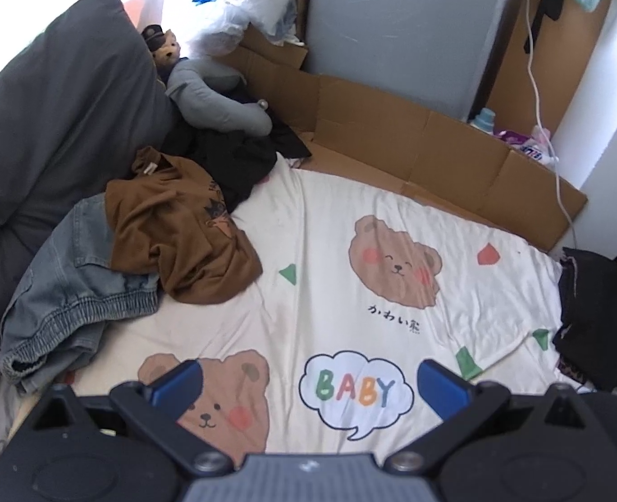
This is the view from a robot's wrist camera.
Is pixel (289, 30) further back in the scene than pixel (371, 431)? yep
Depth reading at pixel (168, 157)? roughly 627 millimetres
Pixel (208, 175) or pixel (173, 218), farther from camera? pixel (208, 175)
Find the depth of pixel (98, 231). roughly 517 millimetres
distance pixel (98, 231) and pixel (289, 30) roughly 623 millimetres
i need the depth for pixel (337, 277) roughly 598 millimetres
